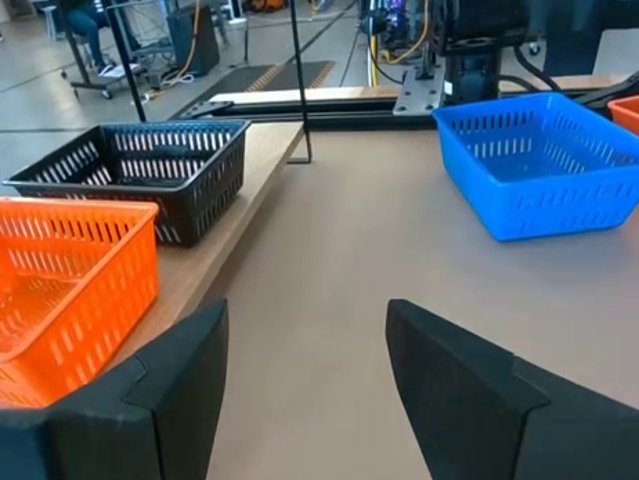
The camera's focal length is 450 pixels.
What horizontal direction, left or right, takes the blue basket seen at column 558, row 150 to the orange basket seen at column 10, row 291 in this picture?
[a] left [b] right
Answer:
a
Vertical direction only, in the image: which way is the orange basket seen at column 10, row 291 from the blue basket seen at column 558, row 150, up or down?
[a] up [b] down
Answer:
b
